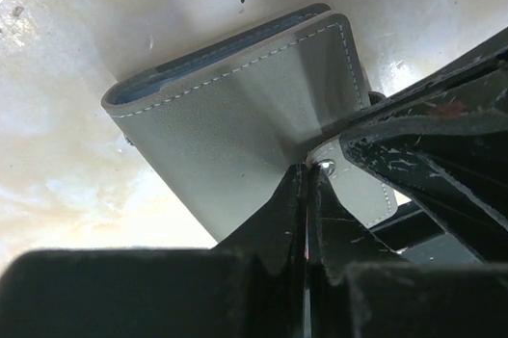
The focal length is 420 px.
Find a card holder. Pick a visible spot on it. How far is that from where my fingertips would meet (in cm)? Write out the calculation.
Where the fingertips would meet: pixel (305, 179), depth ≈ 14.9 cm
Card holder: pixel (242, 111), depth ≈ 13.1 cm
Ahead = object depth - fingertip depth = 13.1 - 14.9 = -1.8 cm
Right of the fingertips ≈ -2.0 cm
Down from the fingertips ≈ -2.4 cm
Straight-line distance = √(ahead² + right² + down²) = √((-1.8)² + (-2.0)² + (-2.4)²) = 3.6 cm
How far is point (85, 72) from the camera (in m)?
0.13
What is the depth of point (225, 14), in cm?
12.7
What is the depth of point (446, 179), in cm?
10.2
